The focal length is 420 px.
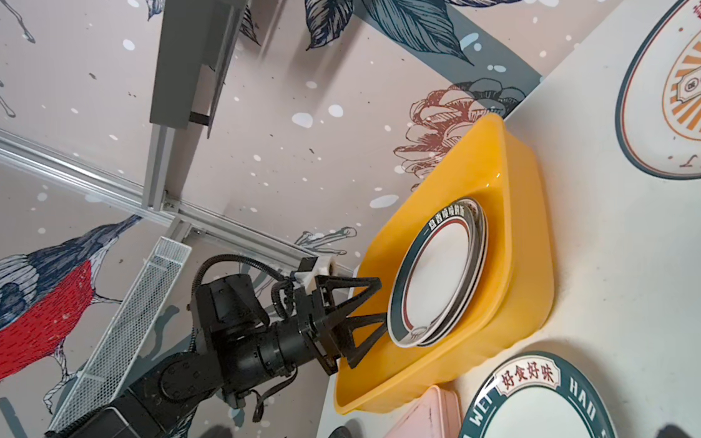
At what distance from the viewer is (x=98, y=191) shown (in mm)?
899

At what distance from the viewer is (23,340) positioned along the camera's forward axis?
780mm

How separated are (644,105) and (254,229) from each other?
31.18 inches

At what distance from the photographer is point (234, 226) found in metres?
0.953

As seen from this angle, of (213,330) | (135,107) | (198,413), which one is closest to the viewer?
(213,330)

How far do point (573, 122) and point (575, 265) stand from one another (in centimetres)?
15.9

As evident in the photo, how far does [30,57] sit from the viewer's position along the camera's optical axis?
734 millimetres

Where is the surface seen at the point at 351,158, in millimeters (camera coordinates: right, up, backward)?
(8, 98, -735)

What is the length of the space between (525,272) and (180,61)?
1.210 ft

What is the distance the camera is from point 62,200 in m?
0.886

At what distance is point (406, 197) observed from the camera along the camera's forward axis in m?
0.769

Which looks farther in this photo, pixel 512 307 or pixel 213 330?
pixel 213 330

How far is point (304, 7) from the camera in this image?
55.2 cm

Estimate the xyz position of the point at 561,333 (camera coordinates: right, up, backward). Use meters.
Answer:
(0.177, -0.091, -0.325)

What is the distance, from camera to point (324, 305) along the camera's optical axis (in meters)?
0.505

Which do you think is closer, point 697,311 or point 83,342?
point 697,311

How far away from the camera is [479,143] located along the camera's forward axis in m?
0.477

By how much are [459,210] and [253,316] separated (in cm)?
27.7

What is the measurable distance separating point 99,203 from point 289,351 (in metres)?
0.571

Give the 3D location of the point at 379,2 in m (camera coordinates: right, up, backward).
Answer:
(0.039, 0.251, -0.517)

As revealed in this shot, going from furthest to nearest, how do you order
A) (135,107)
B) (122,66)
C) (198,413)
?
(198,413) → (135,107) → (122,66)

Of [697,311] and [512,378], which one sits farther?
[512,378]

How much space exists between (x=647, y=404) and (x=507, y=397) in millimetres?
128
